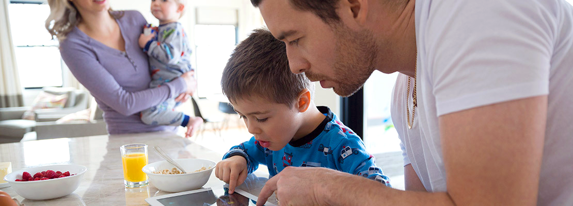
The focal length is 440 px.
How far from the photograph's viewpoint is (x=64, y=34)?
1899mm

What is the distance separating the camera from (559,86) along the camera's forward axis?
71 cm

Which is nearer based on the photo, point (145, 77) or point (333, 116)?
point (333, 116)

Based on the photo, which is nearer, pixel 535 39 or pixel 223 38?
pixel 535 39

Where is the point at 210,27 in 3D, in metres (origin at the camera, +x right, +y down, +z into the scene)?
(-1.46, -1.46, 8.39)

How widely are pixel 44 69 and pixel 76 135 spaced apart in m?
4.98

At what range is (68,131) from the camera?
146 inches

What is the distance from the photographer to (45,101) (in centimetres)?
705

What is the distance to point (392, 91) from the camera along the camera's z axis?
1220 millimetres

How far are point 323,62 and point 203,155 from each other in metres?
0.83

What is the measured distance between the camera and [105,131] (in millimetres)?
3906

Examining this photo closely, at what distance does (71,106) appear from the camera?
7.09 metres

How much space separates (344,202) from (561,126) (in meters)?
0.38

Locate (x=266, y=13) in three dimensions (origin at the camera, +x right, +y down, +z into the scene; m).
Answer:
(-0.04, -0.19, 0.92)

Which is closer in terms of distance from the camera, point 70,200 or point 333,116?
point 70,200

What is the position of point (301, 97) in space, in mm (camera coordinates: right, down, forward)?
(43, -17, 1271)

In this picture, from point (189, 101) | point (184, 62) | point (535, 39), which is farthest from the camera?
point (189, 101)

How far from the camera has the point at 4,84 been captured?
753cm

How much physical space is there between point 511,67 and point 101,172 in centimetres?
122

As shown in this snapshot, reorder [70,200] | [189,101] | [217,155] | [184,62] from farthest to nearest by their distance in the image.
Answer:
[189,101]
[184,62]
[217,155]
[70,200]

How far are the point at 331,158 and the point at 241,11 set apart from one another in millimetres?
7752

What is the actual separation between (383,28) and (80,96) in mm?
7362

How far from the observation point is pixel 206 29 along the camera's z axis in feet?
27.4
